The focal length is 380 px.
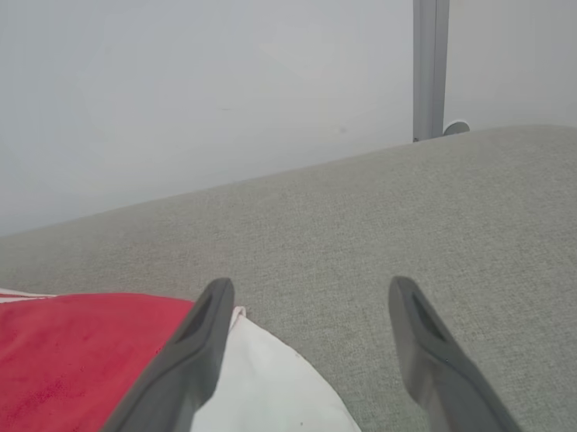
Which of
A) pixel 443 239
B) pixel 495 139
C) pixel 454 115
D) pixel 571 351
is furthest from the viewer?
pixel 454 115

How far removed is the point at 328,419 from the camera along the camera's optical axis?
17.9 centimetres

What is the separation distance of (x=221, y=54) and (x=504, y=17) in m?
0.392

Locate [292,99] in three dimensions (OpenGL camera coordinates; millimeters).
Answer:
(5, 158, -523)

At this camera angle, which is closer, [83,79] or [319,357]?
[319,357]

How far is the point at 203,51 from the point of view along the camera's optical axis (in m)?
0.474

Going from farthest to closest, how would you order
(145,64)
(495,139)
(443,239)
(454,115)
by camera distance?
(454,115) → (145,64) → (495,139) → (443,239)

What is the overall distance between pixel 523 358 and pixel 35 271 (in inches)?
14.71

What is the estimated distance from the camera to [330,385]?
0.197 meters

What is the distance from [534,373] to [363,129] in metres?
0.431

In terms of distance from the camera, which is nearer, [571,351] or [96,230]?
[571,351]

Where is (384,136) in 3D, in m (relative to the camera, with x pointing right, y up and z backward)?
(0.144, 0.120, -0.573)

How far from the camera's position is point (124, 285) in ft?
0.962

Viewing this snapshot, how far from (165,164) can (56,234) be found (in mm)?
200

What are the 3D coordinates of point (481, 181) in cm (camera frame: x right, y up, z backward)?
(15.9, 2.9, -31.1)

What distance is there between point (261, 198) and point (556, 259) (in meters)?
0.232

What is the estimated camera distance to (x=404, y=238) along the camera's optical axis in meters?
0.273

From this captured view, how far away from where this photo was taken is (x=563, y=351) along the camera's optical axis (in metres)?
0.189

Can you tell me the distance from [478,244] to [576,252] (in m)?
0.058

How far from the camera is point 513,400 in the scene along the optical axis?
17.6cm

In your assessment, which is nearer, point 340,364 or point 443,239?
point 340,364

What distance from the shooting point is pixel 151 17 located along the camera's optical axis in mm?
446

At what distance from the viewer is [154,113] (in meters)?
0.512
